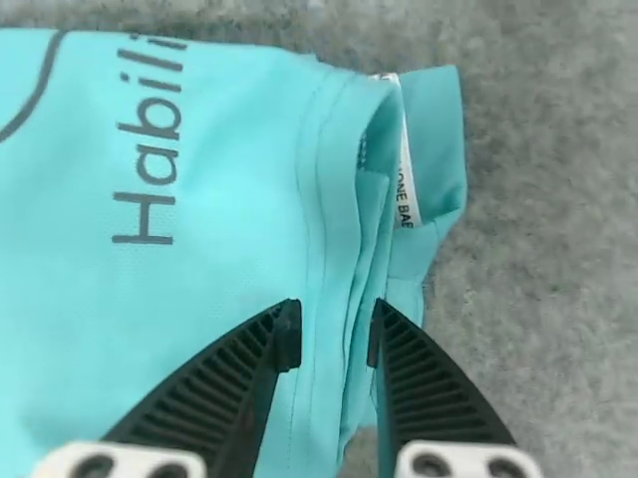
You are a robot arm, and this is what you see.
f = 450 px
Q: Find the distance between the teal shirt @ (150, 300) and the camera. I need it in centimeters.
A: Somewhere near 13.4 cm.
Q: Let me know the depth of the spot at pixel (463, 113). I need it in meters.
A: I'd say 0.161 m.
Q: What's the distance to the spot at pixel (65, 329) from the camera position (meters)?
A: The camera is 0.133 m from the spot at pixel (65, 329).
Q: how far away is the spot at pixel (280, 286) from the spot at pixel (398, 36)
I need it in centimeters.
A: Around 9.5 cm, point to point.
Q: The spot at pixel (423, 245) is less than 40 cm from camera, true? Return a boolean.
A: True
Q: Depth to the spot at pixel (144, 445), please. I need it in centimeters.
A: About 7.7 cm from the camera.
